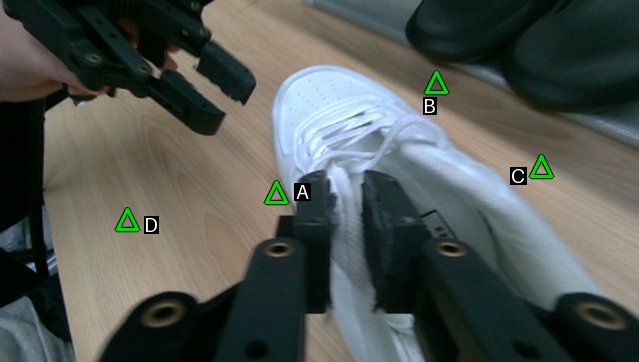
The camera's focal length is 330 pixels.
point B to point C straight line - 11 centimetres
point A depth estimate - 26 centimetres
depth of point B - 28 centimetres
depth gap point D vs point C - 7 centimetres
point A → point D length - 14 centimetres
